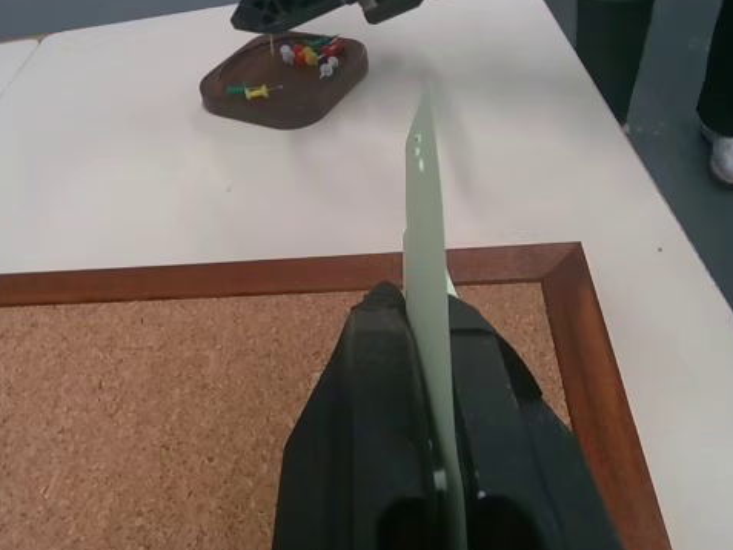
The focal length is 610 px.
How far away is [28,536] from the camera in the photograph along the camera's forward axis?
0.596 feet

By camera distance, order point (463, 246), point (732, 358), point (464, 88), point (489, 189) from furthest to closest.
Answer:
point (464, 88) → point (489, 189) → point (463, 246) → point (732, 358)

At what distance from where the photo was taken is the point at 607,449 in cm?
17.8

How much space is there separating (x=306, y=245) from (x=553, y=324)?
0.375 feet

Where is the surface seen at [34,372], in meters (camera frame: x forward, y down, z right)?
(0.226, 0.037, -0.125)

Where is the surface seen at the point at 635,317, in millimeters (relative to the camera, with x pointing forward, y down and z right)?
(223, 15, 98)

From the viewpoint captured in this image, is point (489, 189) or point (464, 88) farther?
point (464, 88)

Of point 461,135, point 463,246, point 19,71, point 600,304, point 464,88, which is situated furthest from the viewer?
point 19,71

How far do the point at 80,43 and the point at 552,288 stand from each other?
437 mm

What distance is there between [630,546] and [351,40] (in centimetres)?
32.7

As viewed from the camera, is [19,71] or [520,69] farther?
[19,71]

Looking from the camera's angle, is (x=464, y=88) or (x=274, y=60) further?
(x=274, y=60)

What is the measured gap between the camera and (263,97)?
0.35m

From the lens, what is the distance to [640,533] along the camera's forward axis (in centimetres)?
16.0

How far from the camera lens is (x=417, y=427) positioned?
64mm

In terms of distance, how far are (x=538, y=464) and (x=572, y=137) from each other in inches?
10.83

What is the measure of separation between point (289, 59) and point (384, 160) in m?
0.12

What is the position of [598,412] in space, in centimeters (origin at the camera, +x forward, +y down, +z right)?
(18.7, 4.2, 7.1)

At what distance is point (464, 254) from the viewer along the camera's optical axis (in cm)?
23.9

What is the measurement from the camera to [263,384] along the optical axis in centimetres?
21.0

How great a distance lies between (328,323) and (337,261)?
1.17 inches

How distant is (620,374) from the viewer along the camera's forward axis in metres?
0.19

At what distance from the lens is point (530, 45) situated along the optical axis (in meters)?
0.38
